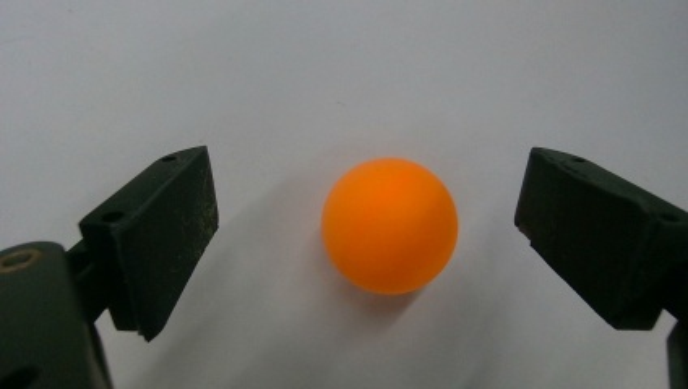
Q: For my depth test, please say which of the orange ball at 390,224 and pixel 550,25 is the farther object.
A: pixel 550,25
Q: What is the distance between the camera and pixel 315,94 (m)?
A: 0.137 m
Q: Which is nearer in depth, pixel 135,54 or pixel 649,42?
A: pixel 135,54
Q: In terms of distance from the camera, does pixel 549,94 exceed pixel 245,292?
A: yes
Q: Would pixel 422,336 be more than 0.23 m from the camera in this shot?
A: no
